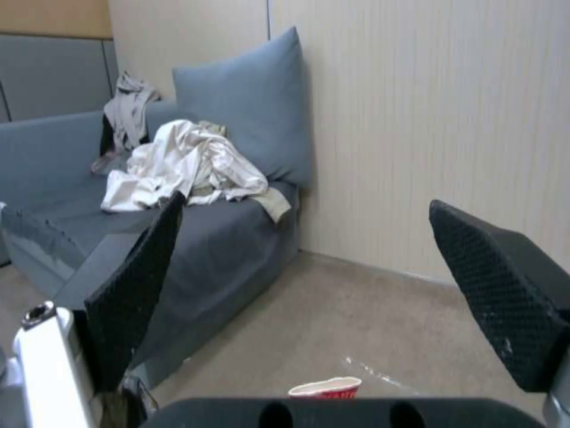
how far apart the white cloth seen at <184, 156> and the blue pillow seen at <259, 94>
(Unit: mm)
316
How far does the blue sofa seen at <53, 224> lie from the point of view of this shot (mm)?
923
